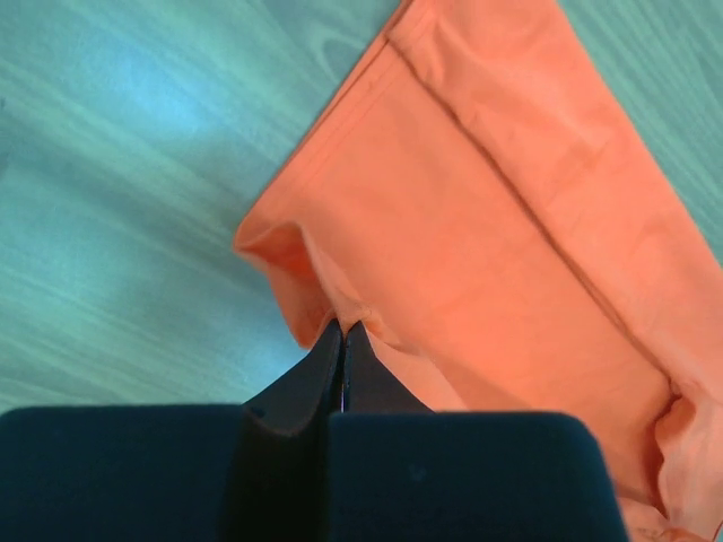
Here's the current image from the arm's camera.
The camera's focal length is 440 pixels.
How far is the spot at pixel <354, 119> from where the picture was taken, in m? Maybe 0.234 meters.
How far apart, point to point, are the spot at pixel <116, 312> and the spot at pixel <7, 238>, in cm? Best guess: 5.5 centimeters.
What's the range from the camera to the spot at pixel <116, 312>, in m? Roughly 0.217 meters.
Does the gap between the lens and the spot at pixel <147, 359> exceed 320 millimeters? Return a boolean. false
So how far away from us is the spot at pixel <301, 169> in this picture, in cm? Roughly 23.1 centimeters from the viewpoint.
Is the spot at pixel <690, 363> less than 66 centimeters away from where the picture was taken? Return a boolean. true
